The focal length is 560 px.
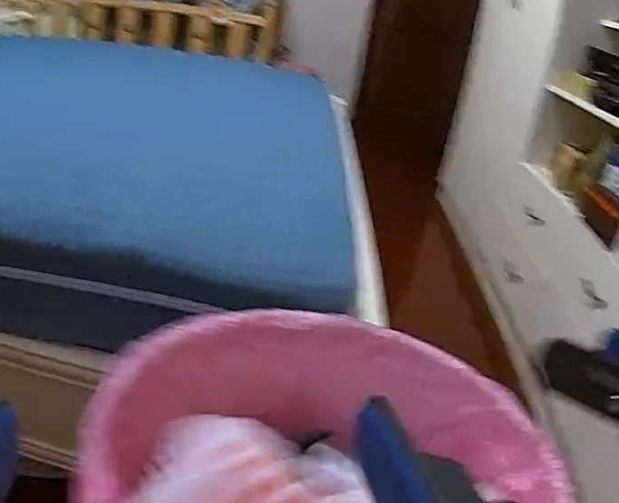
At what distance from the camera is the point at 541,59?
5.908ft

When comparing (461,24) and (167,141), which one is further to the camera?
(461,24)

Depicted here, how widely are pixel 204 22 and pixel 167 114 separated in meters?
1.885

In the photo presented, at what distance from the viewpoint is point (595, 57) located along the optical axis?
5.398 feet

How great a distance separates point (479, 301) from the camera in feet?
6.721

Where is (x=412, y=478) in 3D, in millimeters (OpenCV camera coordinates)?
(19, 38, 89)

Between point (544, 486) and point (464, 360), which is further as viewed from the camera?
point (464, 360)

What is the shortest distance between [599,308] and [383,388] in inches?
45.82

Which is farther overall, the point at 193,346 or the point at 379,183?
the point at 379,183

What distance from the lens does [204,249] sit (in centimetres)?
68.8

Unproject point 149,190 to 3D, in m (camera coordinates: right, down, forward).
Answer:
(-0.236, -0.092, 0.800)

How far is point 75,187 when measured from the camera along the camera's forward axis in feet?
2.477

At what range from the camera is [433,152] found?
3.778 m

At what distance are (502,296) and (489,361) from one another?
26.2 cm

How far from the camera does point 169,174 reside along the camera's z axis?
87.3cm

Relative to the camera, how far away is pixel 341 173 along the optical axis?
1099 millimetres

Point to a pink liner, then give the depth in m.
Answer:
[463,398], 0.306 m

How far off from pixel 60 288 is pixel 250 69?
1.441 m
